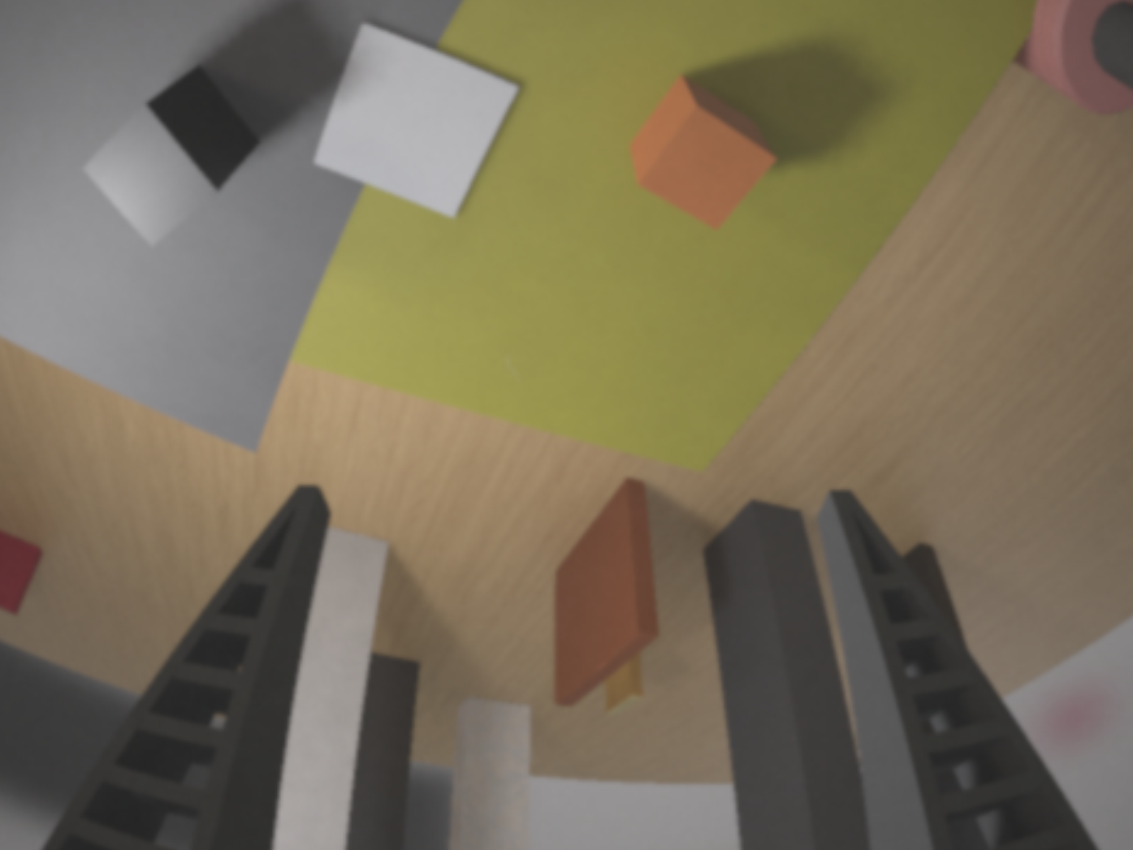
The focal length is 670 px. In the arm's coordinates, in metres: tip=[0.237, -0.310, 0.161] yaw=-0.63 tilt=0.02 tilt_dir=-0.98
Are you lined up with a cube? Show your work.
Cube: pixel (700, 154)
Where the gripper would land: (569, 99)
Gap right in the image ≈ 0.054 m
Gap up in the image ≈ -0.008 m
Image right, in the arm's axes = (cos(yaw), sin(yaw)) = (cos(-0.63), sin(-0.63)) = (0.808, -0.589)
Image up, in the arm's axes = (-sin(yaw), cos(yaw)) = (0.589, 0.808)
Move = gap right × image right + gap up × image up = 0.054 × (0.808, -0.589) + (-0.008) × (0.589, 0.808) = (0.039, -0.038) m
New position = tip + move = (0.237, -0.310) + (0.039, -0.038) = (0.276, -0.348) m
Length of the move = √(0.039² + (-0.038)²) = 0.054 m
Lined up (within 0.02 m)? 0.054 ≥ 0.02, so no
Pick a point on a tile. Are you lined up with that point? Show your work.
Tile: pixel (412, 120)
Where the gripper would land: (569, 99)
Gap right in the image ≈ -0.072 m
Gap up in the image ≈ -0.008 m
Image right, in the arm's axes = (cos(yaw), sin(yaw)) = (cos(-0.63), sin(-0.63)) = (0.808, -0.589)
Image up, in the arm's axes = (-sin(yaw), cos(yaw)) = (0.589, 0.808)
Move = gap right × image right + gap up × image up = -0.072 × (0.808, -0.589) + (-0.008) × (0.589, 0.808) = (-0.063, 0.036) m
New position = tip + move = (0.237, -0.310) + (-0.063, 0.036) = (0.174, -0.274) m
Length of the move = √((-0.063)² + 0.036²) = 0.073 m
Lined up (within 0.02 m)? 0.073 ≥ 0.02, so no
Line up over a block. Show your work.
Block: pixel (171, 154)
Where the gripper would land: (569, 99)
Gap right in the image ≈ -0.171 m
Gap up in the image ≈ 0.008 m, after correcting for the viewing angle (in raw pixels, the point is below the landing spot)
Image right, in the arm's axes = (cos(yaw), sin(yaw)) = (cos(-0.63), sin(-0.63)) = (0.808, -0.589)
Image up, in the arm's axes = (-sin(yaw), cos(yaw)) = (0.589, 0.808)
Move = gap right × image right + gap up × image up = -0.171 × (0.808, -0.589) + 0.008 × (0.589, 0.808) = (-0.133, 0.107) m
New position = tip + move = (0.237, -0.310) + (-0.133, 0.107) = (0.104, -0.203) m
Length of the move = √((-0.133)² + 0.107²) = 0.171 m
Lined up to begin with (within 0.02 m)? 0.171 ≥ 0.02, so no
